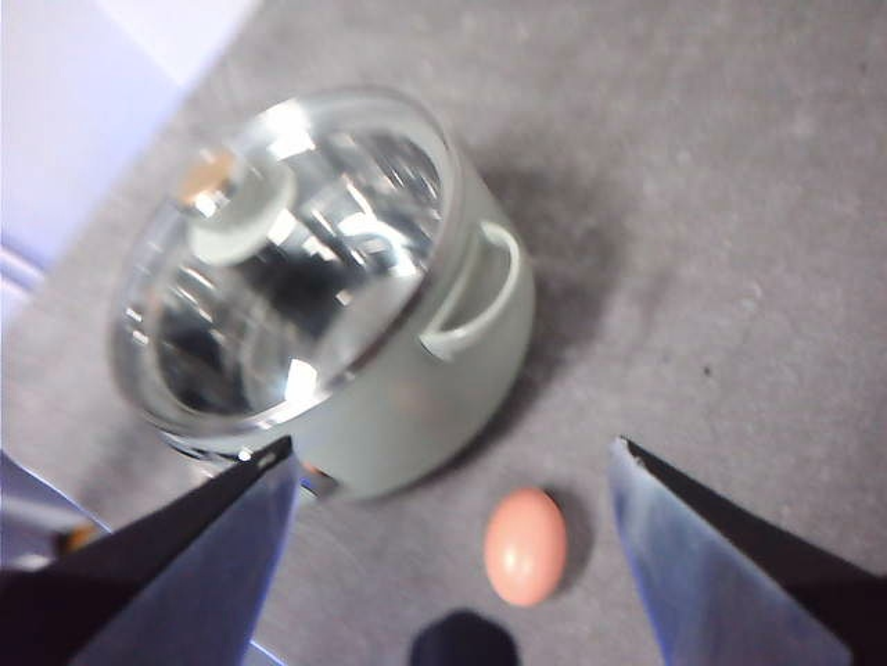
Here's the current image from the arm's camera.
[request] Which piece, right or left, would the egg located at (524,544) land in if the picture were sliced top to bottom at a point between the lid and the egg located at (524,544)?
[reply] right
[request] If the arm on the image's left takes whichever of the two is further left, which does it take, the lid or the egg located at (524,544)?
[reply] the lid
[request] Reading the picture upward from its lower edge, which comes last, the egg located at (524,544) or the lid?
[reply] the lid
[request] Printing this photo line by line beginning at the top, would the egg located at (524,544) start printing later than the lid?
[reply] yes
